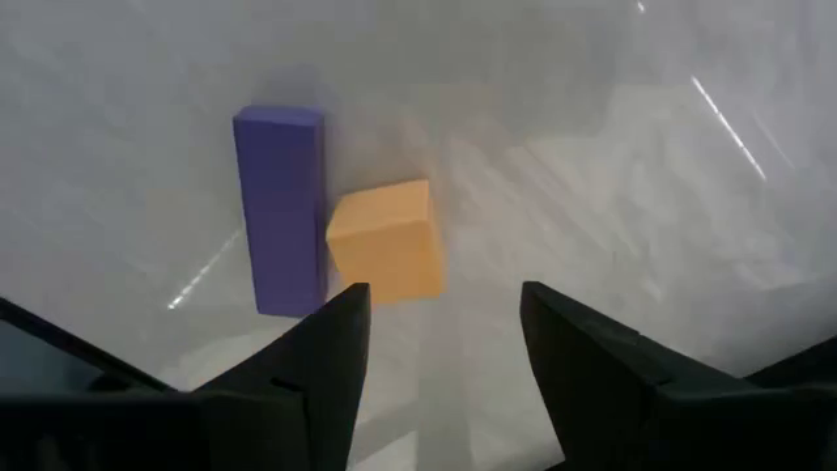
how far to strafe and how far to raise or lower to aim at the orange block at (x=386, y=242)
Reply in plain English.
Answer:
Aiming the tool tip at the orange block at (x=386, y=242) without moving forward requires 0.7 inches to the left and 0.4 inches up.
tcp to the orange block at (x=386, y=242) along the approach axis, how far
Reply in plain English.
Answer:
Projected onto the approach axis, the distance from the fingertips to the orange block at (x=386, y=242) comes to 0.6 inches.
Tell me which way, left or right, the TCP should go for the purple bar at (x=279, y=208). Reply in plain English.
Answer:
To bring the tool in line with the purple bar at (x=279, y=208), nudge it left.
if the hand moves 0.58 inches straight ahead, does it still fall short of the purple bar at (x=279, y=208)
(Y/N)
Answer:
Y.
